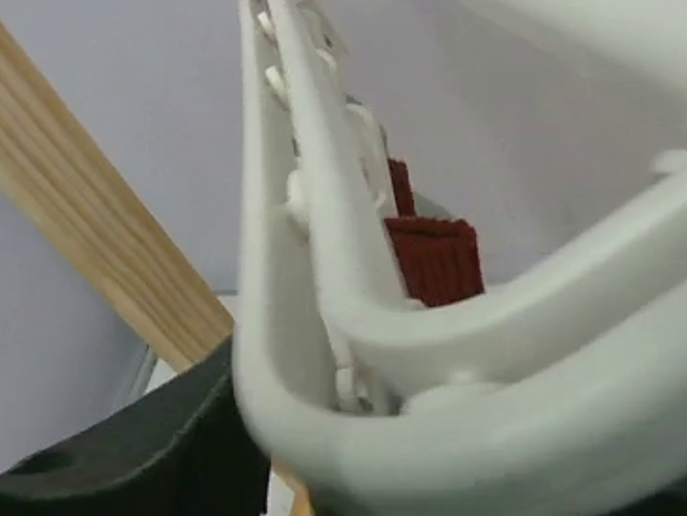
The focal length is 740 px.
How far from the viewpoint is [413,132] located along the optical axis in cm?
60.5

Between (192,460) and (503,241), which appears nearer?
(192,460)

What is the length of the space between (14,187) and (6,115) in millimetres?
31

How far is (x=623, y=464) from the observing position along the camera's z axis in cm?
6.2

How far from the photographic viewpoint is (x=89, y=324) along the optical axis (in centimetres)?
81.1

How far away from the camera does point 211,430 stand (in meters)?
0.10

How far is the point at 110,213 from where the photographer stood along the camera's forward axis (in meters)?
0.36

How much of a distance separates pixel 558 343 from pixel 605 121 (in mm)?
529

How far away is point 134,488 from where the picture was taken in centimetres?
6.8

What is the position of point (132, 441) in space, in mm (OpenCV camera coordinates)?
(-23, 20, 84)

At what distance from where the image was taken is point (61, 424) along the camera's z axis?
768 mm

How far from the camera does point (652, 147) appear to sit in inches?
22.26

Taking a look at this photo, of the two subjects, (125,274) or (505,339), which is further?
(125,274)

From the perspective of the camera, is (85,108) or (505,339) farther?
(85,108)

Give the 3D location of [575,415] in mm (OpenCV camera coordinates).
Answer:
(20, 13, 62)

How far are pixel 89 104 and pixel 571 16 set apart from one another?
60.2cm

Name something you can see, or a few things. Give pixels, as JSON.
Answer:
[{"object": "dark red cuff", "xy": [431, 262]}, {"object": "white hanger", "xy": [686, 10]}]

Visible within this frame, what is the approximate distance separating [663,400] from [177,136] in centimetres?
64.3
